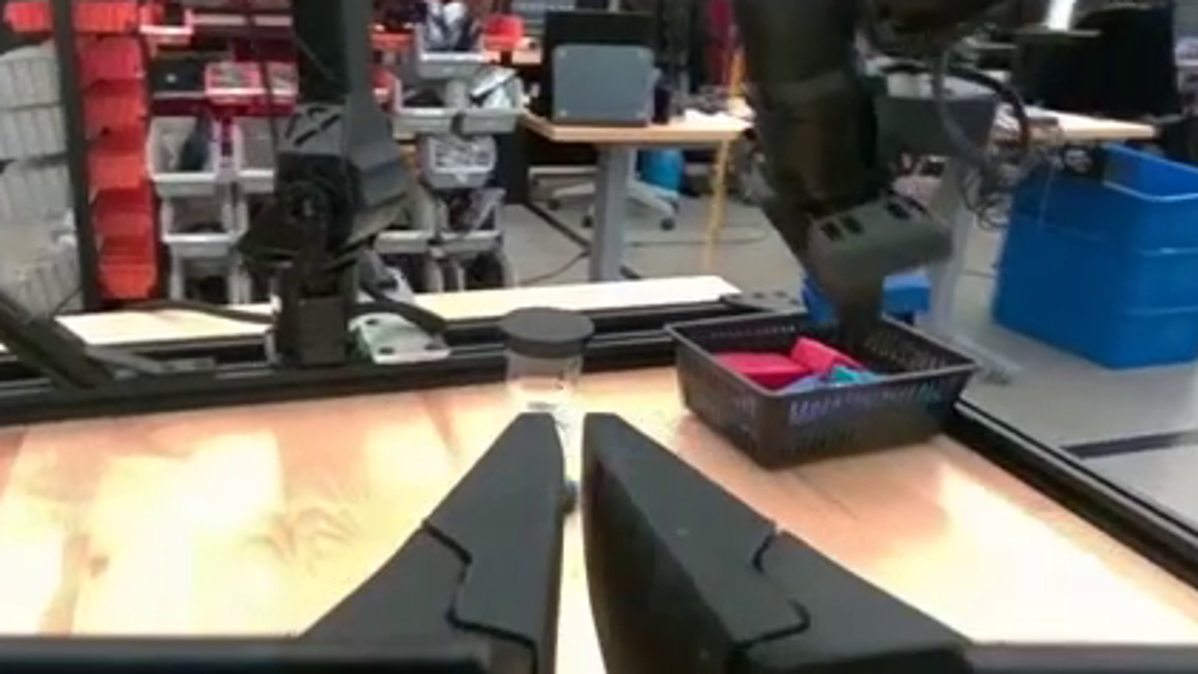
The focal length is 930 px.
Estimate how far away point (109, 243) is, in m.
2.387
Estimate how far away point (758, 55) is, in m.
0.444
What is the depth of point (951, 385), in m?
0.536
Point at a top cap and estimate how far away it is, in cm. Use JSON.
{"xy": [544, 331], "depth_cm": 44.3}
